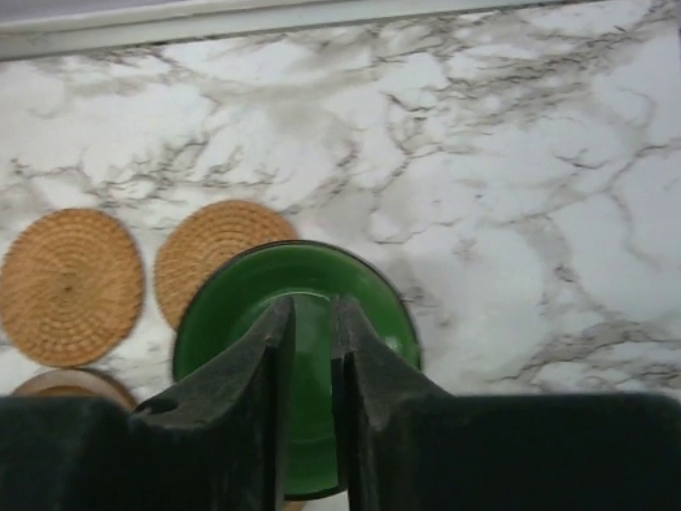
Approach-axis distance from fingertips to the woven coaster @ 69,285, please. About 11.8 centimetres.
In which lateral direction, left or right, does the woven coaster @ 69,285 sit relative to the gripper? Left.
